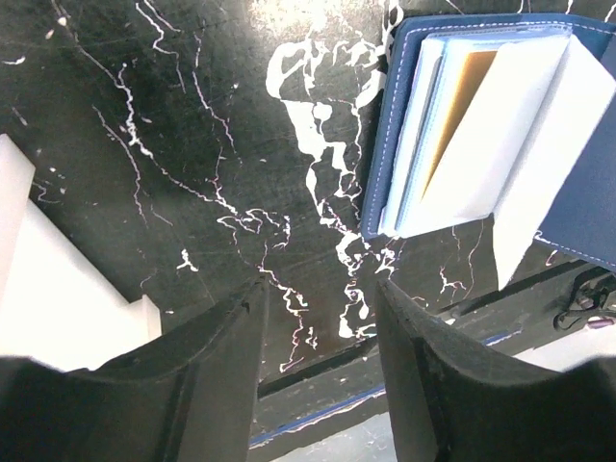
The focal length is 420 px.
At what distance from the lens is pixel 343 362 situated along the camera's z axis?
12.38 inches

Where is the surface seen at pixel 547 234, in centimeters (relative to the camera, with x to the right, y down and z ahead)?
(12.7, 0.2, 21.5)

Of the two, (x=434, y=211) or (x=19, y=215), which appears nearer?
(x=19, y=215)

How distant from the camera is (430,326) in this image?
0.10m

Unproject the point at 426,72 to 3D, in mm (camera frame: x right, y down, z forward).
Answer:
(44, -59, 153)

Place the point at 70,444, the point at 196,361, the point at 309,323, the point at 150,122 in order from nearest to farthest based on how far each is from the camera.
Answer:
1. the point at 70,444
2. the point at 196,361
3. the point at 150,122
4. the point at 309,323

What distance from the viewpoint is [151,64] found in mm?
136

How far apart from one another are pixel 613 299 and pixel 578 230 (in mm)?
246

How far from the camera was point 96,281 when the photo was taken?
181 mm

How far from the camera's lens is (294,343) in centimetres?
27.3

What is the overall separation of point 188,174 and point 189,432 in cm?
11.8

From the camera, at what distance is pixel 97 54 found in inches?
5.08

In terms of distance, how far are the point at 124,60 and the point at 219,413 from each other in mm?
110

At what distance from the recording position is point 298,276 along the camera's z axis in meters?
0.23

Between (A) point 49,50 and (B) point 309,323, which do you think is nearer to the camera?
(A) point 49,50

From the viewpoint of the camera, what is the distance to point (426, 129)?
0.17 meters

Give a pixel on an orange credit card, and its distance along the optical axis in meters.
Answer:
(464, 87), 0.156 meters

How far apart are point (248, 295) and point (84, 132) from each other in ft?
0.27
